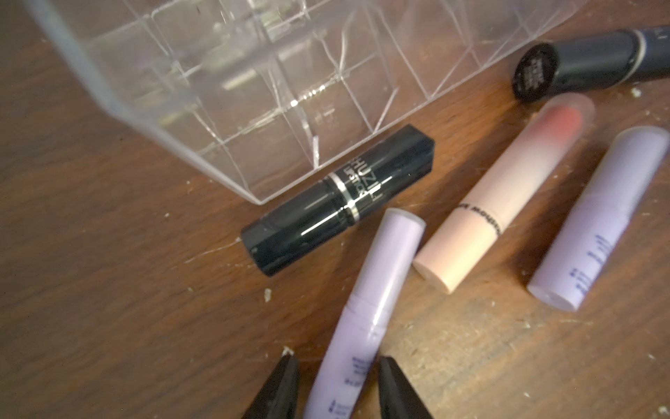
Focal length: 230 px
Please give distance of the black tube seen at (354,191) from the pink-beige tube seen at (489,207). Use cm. 5.3 centimetres.
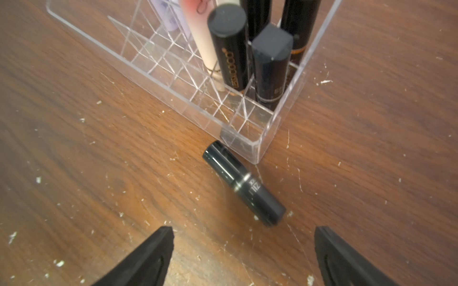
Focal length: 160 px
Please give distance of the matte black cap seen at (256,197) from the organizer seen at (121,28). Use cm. 25.9 centimetres.
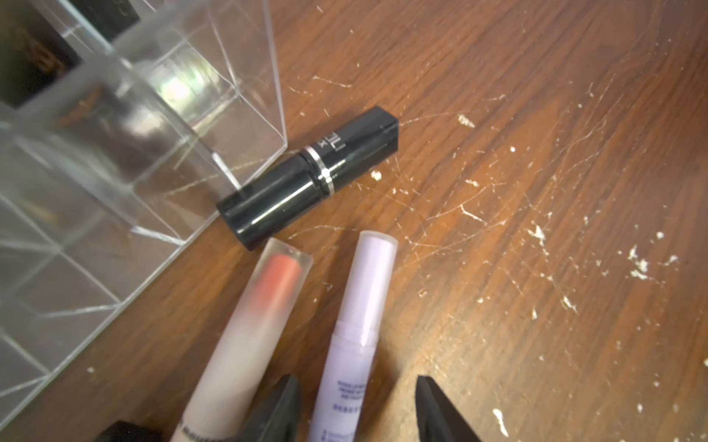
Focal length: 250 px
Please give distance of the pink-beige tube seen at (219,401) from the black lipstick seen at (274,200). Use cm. 6.5 centimetres.
